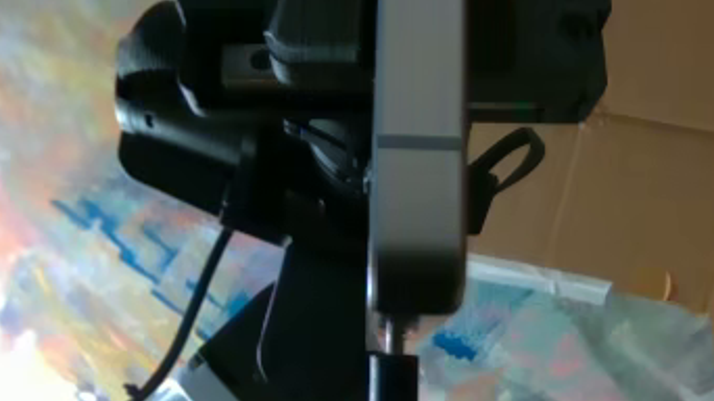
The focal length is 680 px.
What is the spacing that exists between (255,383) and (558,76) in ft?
0.50

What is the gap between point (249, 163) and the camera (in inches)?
9.35

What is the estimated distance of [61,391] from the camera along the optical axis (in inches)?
48.43

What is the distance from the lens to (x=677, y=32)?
61.3cm

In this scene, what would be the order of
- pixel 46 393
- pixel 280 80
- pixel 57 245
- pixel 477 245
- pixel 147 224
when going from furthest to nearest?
pixel 46 393
pixel 57 245
pixel 147 224
pixel 477 245
pixel 280 80

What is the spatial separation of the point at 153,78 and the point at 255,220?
6.1cm

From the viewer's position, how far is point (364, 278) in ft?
0.78

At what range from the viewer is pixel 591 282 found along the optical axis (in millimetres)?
787

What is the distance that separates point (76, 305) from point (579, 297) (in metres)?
0.78

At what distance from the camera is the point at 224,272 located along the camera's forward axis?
0.94 meters

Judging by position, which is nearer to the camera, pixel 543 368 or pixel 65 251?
pixel 543 368

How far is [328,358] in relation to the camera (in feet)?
0.76

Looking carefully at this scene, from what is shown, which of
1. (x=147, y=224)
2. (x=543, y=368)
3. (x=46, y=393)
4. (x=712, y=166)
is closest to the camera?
(x=712, y=166)

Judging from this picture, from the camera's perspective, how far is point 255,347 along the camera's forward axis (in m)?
0.24

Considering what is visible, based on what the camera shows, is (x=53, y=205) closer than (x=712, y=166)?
No

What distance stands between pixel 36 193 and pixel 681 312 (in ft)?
2.88

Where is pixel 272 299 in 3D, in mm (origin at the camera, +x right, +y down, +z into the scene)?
(-30, 35, 237)

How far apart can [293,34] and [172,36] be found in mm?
117

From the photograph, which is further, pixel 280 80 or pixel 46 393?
pixel 46 393

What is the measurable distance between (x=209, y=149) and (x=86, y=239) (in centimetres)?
84.4

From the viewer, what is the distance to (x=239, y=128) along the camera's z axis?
233 mm

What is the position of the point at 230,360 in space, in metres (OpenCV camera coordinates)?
(-0.045, 0.058, 0.243)

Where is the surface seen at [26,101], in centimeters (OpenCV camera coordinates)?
(-43.2, -12.9, 89.9)
